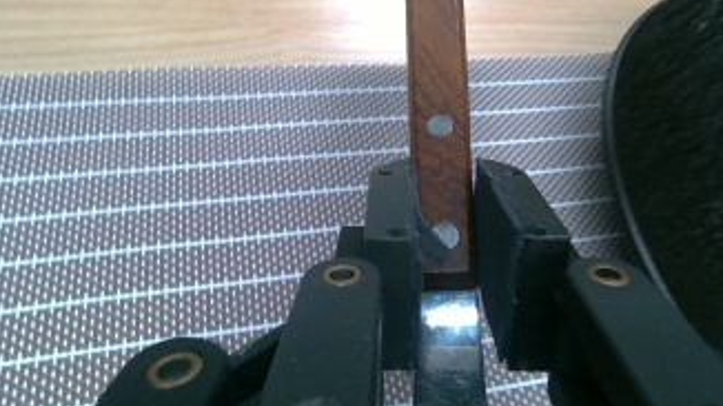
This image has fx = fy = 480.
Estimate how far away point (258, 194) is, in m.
0.143
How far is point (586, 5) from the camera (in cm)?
24.4
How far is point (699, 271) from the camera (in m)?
0.136
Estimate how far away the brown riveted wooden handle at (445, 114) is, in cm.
10.1
